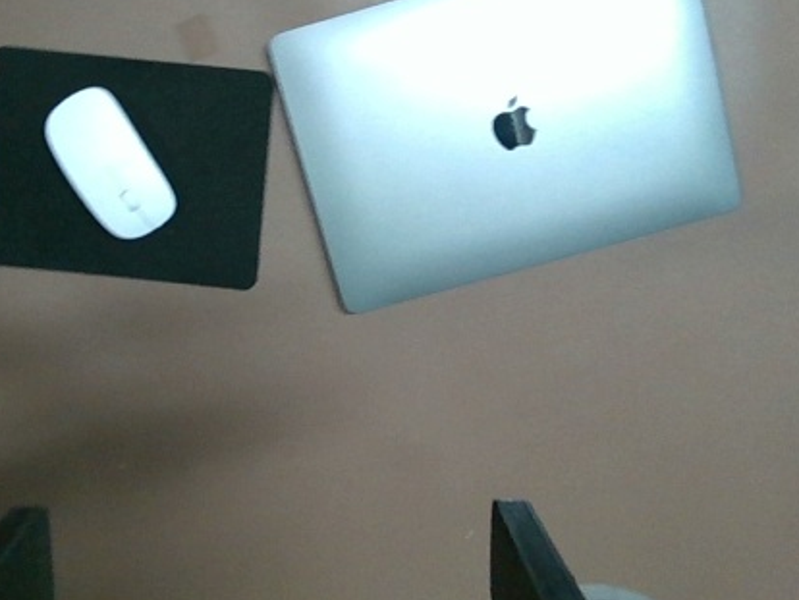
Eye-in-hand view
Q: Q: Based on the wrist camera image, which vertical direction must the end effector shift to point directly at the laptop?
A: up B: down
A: A
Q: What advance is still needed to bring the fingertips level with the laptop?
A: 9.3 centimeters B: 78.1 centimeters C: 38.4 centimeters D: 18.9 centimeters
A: C
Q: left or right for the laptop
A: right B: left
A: A
